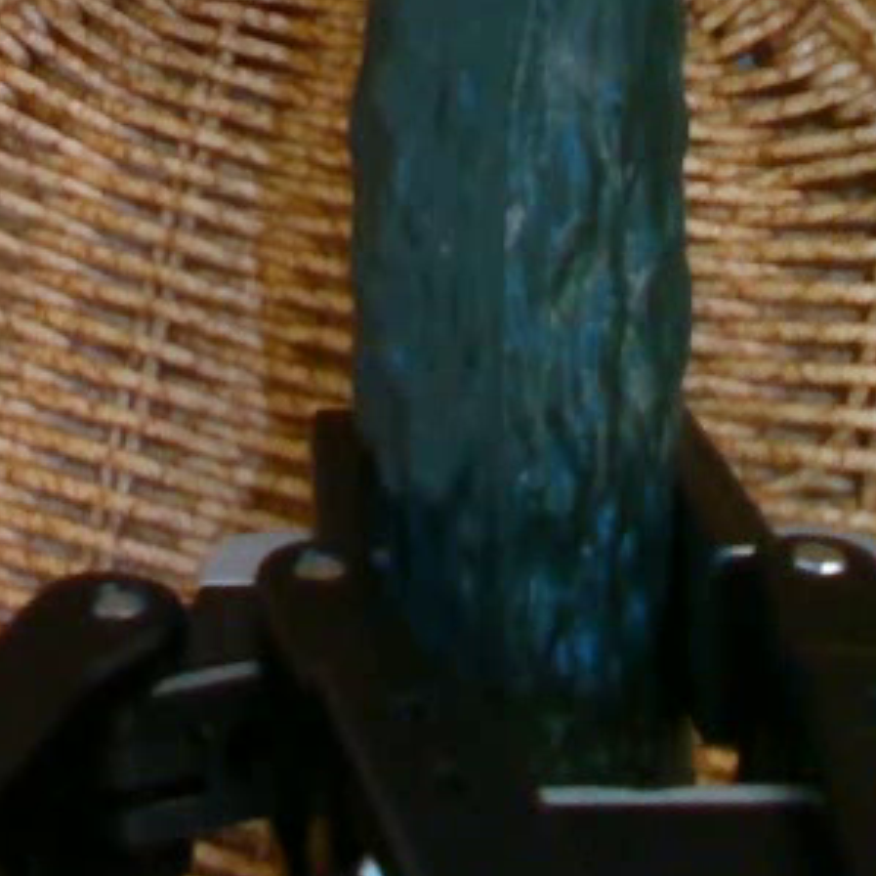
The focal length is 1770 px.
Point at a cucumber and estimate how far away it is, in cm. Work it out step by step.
Position in the image: (528, 180)
Edges: (352, 143), (686, 140)
Size in the image = √((686 - 352)² + (143 - 140)²) = 334 px
Real size ≈ 2.9 cm
Distance = focal length · real size / size in the image = 1770 · 2.9 / 334 = 15.4 cm
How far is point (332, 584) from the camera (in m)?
0.13
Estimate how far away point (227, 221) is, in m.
0.24
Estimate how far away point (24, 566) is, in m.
0.23
